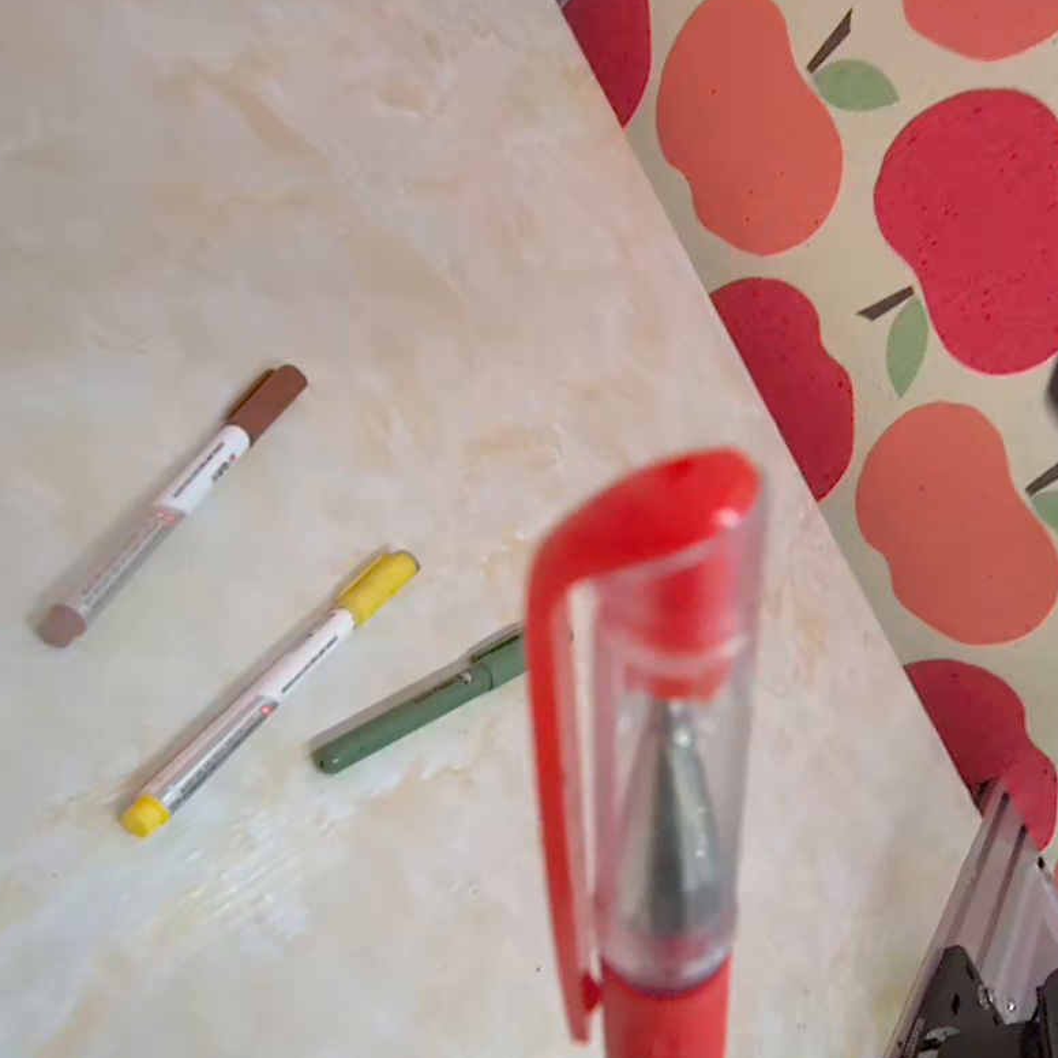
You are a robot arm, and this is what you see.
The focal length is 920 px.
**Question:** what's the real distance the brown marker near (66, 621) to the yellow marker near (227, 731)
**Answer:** approximately 53 millimetres

